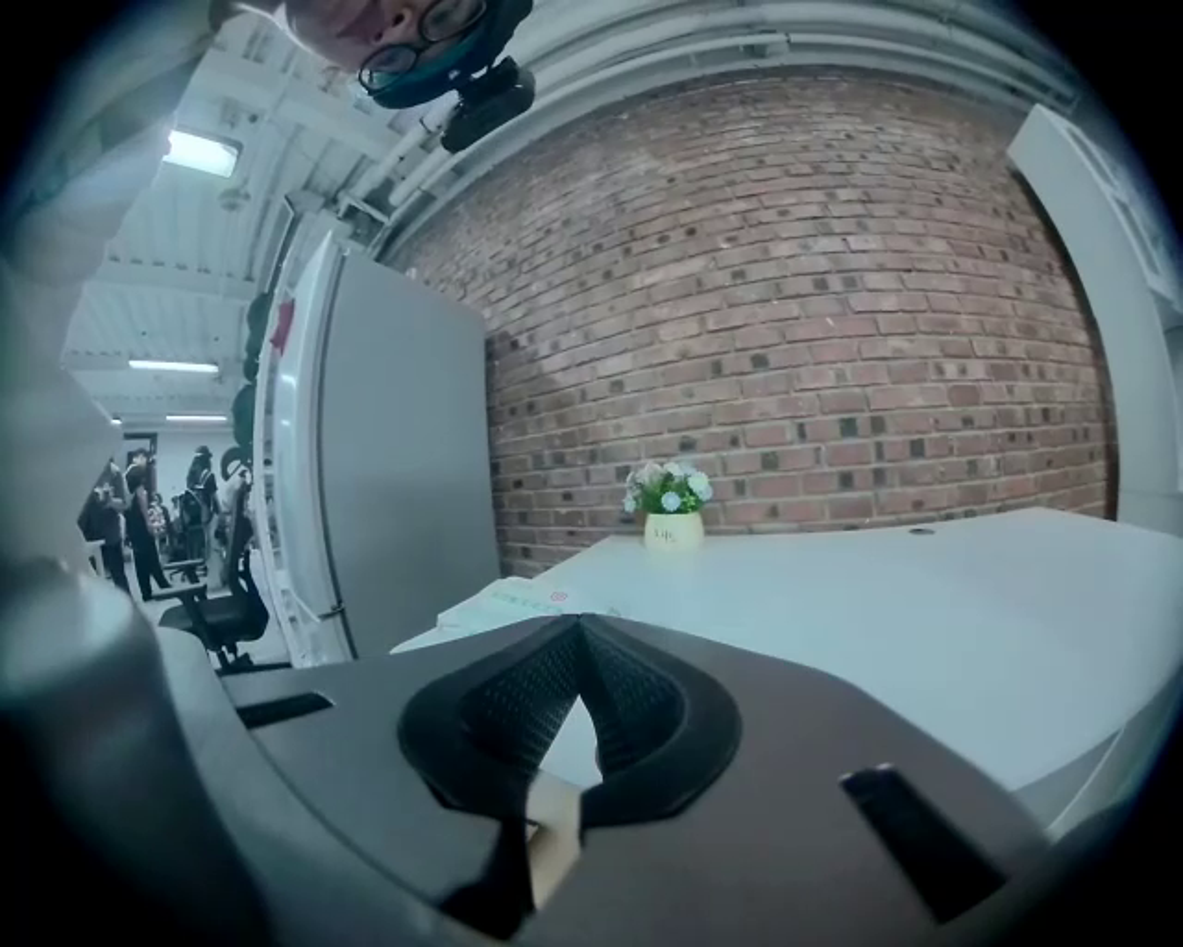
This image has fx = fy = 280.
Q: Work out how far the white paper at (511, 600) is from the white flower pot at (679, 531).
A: about 36.4 cm
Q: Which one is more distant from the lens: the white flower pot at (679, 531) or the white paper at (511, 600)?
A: the white flower pot
